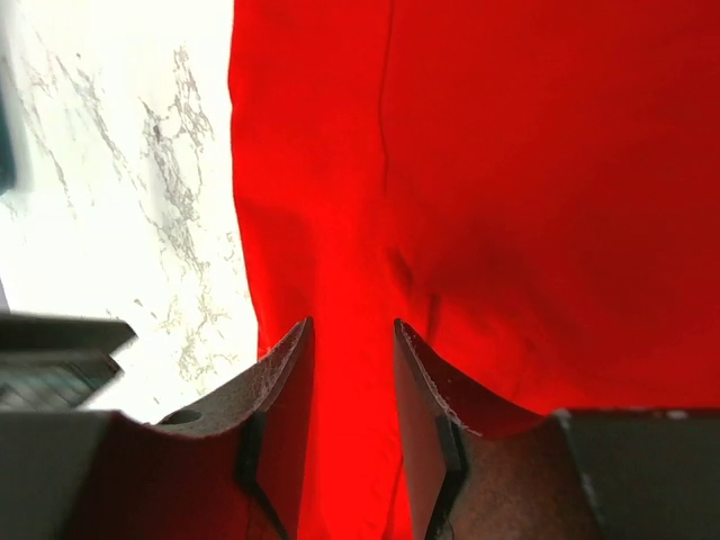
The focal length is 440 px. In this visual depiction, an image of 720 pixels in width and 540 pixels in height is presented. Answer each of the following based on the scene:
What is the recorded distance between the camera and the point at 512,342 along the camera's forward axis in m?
0.16

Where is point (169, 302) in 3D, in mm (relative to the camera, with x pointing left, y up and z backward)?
(130, -21, -301)

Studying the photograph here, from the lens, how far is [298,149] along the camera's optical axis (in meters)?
0.17

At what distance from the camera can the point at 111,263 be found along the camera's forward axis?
33.8 cm

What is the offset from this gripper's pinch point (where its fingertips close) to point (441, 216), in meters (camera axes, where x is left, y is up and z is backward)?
(-0.031, 0.040, -0.006)

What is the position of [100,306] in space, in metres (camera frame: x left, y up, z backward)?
(0.223, -0.031, -0.378)

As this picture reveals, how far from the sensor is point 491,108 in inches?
5.34

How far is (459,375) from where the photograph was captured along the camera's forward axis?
0.10m

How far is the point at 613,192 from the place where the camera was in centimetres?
12.1

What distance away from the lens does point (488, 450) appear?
0.144 feet

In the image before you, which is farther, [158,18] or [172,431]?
[158,18]

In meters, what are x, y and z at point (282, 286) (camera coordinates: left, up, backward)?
(0.035, -0.007, -0.204)

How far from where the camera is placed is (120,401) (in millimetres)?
420

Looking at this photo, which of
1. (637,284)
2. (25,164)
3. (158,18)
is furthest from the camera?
(25,164)

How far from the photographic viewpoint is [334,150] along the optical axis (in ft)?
0.55

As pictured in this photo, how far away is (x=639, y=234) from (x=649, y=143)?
0.079 ft

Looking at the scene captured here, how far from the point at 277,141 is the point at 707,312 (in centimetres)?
15.0

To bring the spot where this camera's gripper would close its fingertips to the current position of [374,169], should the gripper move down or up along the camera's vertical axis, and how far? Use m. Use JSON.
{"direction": "up", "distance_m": 0.059}

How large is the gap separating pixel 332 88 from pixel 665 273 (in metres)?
0.12

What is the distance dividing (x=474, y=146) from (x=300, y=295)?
103 mm

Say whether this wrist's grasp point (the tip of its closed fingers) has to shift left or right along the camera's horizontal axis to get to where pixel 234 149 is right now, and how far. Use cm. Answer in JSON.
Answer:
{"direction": "left", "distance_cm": 4.9}

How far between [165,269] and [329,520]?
186 mm

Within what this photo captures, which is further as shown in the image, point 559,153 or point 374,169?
point 374,169

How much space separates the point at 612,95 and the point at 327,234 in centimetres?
11.0

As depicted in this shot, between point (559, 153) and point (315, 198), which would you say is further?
point (315, 198)

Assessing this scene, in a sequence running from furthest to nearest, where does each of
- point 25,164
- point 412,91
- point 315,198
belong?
point 25,164 > point 315,198 > point 412,91

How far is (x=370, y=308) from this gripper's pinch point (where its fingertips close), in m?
0.04
